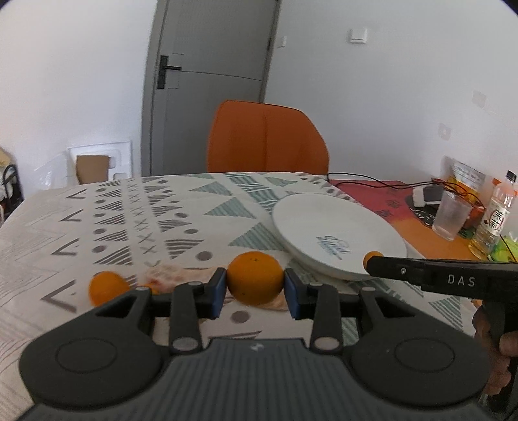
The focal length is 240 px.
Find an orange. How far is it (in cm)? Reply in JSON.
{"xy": [254, 275], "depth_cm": 13.4}
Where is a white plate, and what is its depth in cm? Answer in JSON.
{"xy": [330, 233], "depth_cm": 36.7}
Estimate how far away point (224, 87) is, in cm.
151.2
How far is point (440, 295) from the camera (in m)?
0.27
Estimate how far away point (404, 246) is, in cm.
30.1
